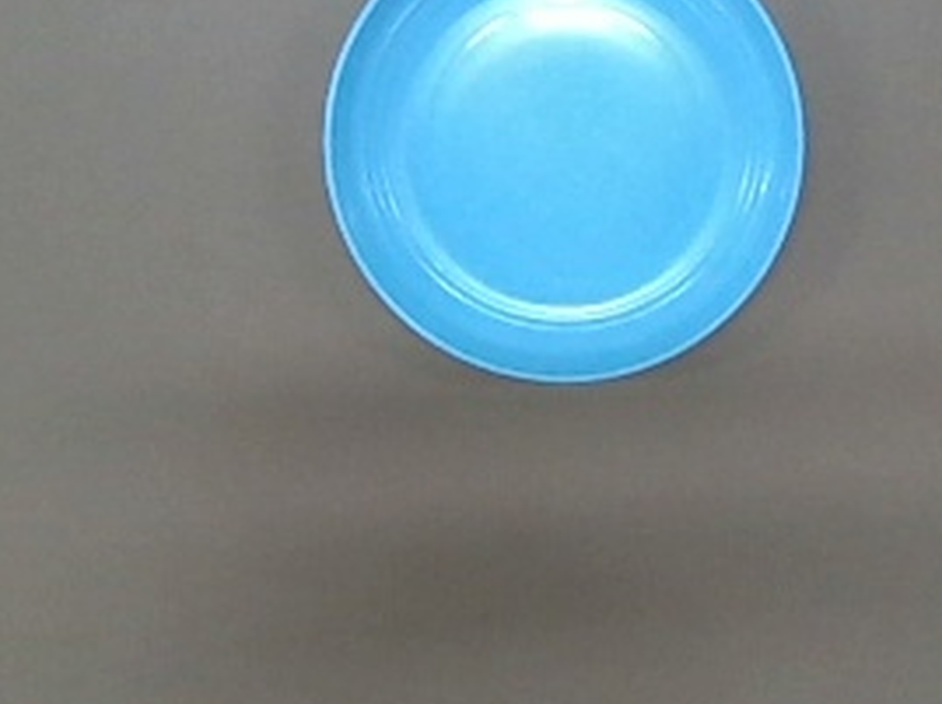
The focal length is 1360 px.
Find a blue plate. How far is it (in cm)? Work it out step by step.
Position in the image: (565, 106)
Edge pixels: (327, 141), (803, 141)
Size in the image = 803 − 327 = 476 px
True size ≈ 19.6 cm
Depth = focal length × true size ÷ size in the image = 1360 × 19.6 ÷ 476 = 56.0 cm
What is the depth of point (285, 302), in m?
0.59
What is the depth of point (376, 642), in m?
0.61
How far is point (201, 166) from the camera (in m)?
0.58
